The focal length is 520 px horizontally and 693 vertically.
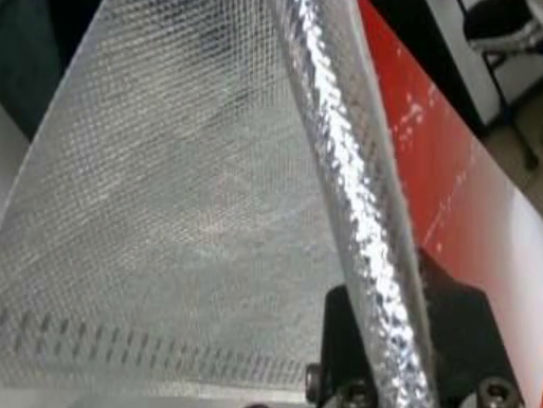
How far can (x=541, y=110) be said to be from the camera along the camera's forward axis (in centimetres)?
238.7

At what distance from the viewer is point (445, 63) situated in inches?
98.02

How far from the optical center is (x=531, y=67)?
248.5cm

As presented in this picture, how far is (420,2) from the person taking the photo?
2.418m

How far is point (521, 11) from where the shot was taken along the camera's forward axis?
6.012 ft

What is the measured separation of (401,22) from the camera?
243.9 centimetres

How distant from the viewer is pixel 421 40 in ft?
8.089
